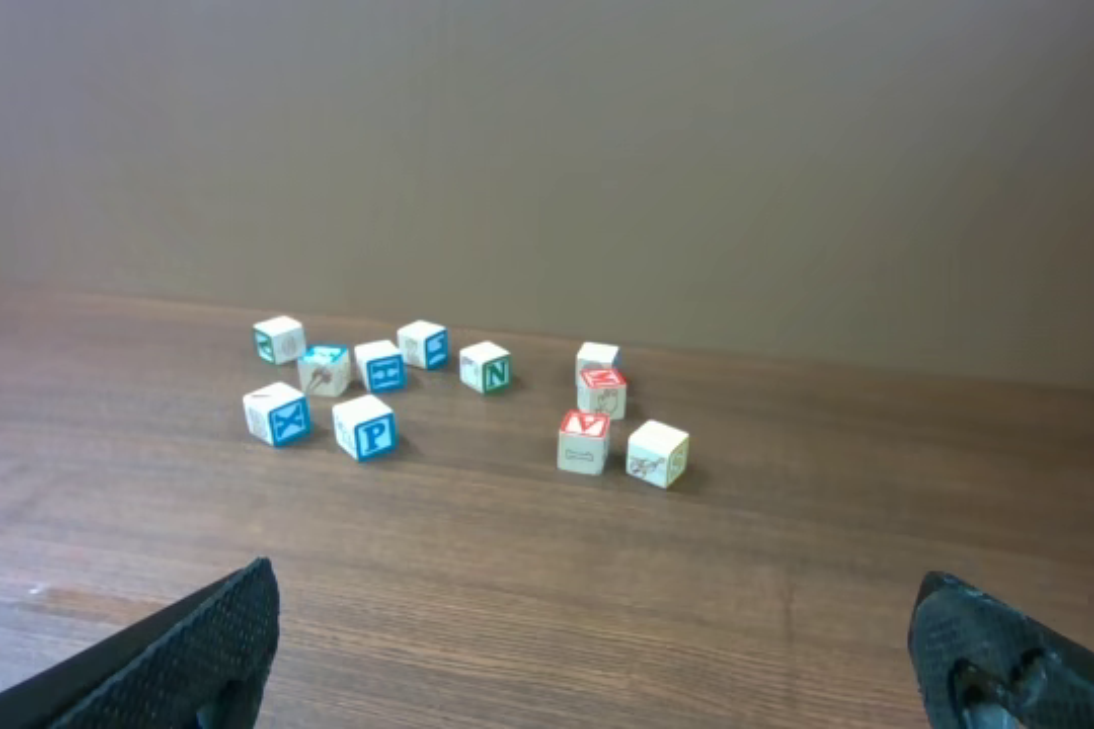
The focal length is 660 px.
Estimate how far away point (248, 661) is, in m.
0.087
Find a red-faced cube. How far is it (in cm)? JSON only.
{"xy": [604, 387], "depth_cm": 49.1}
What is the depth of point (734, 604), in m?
0.341
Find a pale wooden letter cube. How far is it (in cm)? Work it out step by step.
Pixel: (325, 367)
Opposite edges: (298, 370), (351, 370)
Size in pixels = 351 - 298 = 53 px
Physical size: about 3.9 cm
Depth = focal length * physical size / size in pixels = 660 * 3.9 / 53 = 48.6 cm
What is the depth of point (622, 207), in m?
0.579
